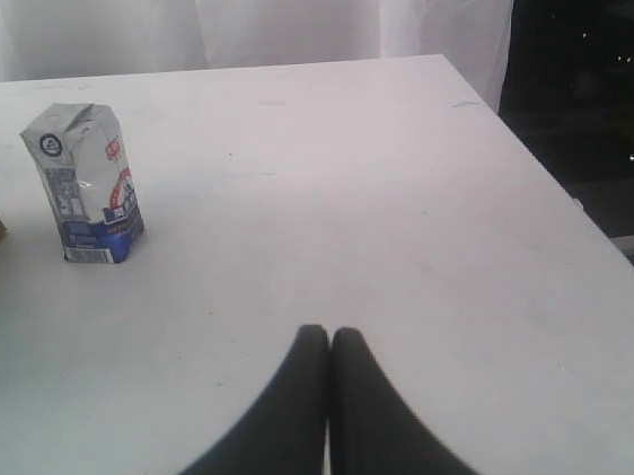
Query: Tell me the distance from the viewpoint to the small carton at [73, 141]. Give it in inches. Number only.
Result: 13.5
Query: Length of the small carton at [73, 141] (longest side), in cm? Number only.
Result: 11.3
